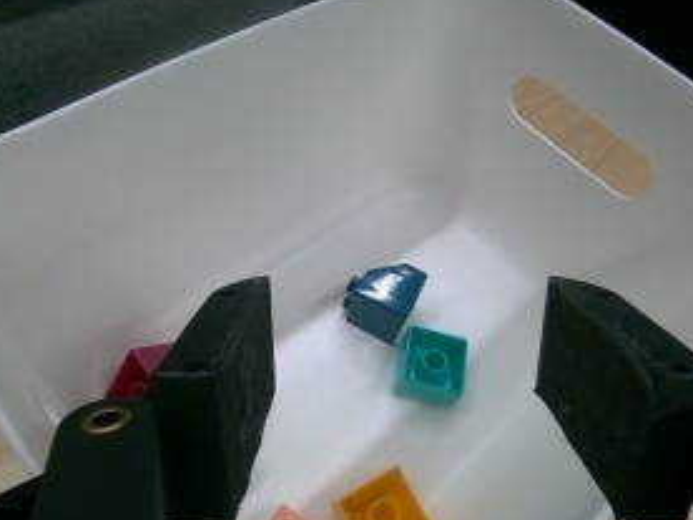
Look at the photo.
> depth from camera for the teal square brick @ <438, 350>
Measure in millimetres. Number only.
277
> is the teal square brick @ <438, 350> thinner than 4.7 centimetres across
Yes
